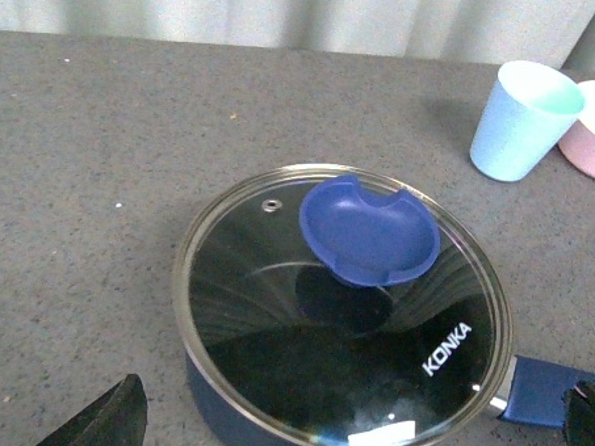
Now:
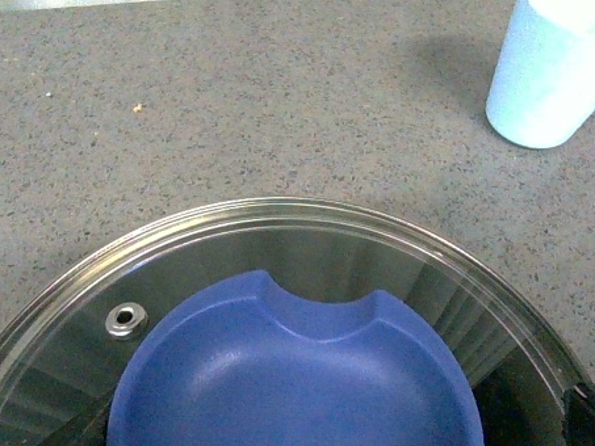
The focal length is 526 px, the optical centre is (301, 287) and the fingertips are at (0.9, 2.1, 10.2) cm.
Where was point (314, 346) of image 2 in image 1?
[375, 207]
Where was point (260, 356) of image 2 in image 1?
[351, 209]
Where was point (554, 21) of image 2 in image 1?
[513, 98]
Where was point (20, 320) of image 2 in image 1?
[210, 205]
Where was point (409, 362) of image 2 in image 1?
[414, 217]
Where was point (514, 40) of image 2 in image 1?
[491, 107]
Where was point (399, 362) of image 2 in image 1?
[410, 217]
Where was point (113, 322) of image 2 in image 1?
[266, 205]
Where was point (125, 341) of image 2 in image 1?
[272, 213]
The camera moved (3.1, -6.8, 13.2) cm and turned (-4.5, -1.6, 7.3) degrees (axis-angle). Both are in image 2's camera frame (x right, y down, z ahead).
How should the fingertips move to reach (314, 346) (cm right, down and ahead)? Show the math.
Same point in image 1: (375, 207)
Lens distortion: small
Corrected for the turn = (375, 207) rotated by (4.5, 1.6, -7.3) degrees = (378, 154)
Shift in y = 154 - 346 = -192 px
Pixels from centre = 154 - 287 = -133 px
Depth = (focal length · move down - pixels from centre · move ahead) / shift = (526 · (-6.8) - (-133) · 13.2) / (-192) = (-3576.8 - (-1755.6)) / (-192) = -1821.2 / (-192) = 9.5 cm
Right of the camera = (x - centre x) · depth / focal length = (314 - 301) · 9.5 / 526 = 0.2 cm
Down from the camera = (y - centre y) · depth / focal length = (346 - 287) · 9.5 / 526 = 1.1 cm
From the fingertips = (right, down, depth) - fingertips = (0.2, 1.1, 9.5) - (0.9, 2.1, 10.2) = (-0.7, -1.0, -0.7) cm
Would closing now pinch that exact spot? maybe
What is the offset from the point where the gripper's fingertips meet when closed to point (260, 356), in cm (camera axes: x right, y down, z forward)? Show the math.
Same point in image 1: (351, 209)
Lens distortion: small
Corrected for the turn = (351, 209) rotated by (4.5, 1.6, -7.3) degrees = (354, 159)
Shift in y = 159 - 356 = -197 px
Pixels from centre = 159 - 287 = -128 px
Depth = (focal length · move down - pixels from centre · move ahead) / shift = (526 · (-6.8) - (-128) · 13.2) / (-197) = (-3576.8 - (-1689.6)) / (-197) = -1887.2 / (-197) = 9.6 cm
Right of the camera = (x - centre x) · depth / focal length = (260 - 301) · 9.6 / 526 = -0.7 cm
Down from the camera = (y - centre y) · depth / focal length = (356 - 287) · 9.6 / 526 = 1.3 cm
From the fingertips = (right, down, depth) - fingertips = (-0.7, 1.3, 9.6) - (0.9, 2.1, 10.2) = (-1.6, -0.8, -0.6) cm
Would closing now pinch that exact spot? maybe
